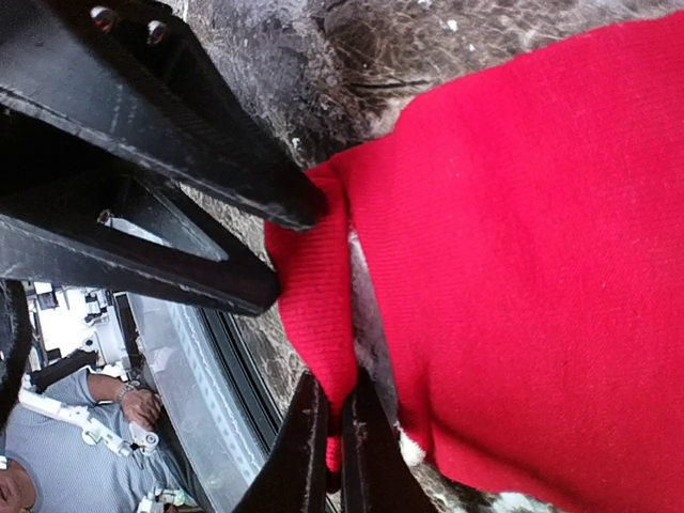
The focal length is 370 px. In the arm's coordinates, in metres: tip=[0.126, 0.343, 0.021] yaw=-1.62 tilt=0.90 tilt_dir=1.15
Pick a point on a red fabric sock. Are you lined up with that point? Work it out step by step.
Red fabric sock: pixel (516, 213)
Where the gripper would land if lowered vertically: (371, 369)
Gap right in the image ~ 0.030 m
Gap up in the image ~ 0.044 m
Image right, in the arm's axes = (cos(yaw), sin(yaw)) = (cos(-1.62), sin(-1.62)) = (-0.049, -0.999)
Image up, in the arm's axes = (-sin(yaw), cos(yaw)) = (0.999, -0.049)
Move = gap right * image right + gap up * image up = 0.030 * (-0.049, -0.999) + 0.044 * (0.999, -0.049) = (0.042, -0.032) m
Goal = tip + move = (0.126, 0.343) + (0.042, -0.032) = (0.168, 0.311) m
Distance to move = sqrt(0.042**2 + (-0.032)**2) = 0.053 m
Lined up (within 0.02 m)? 0.053 >= 0.02, so no
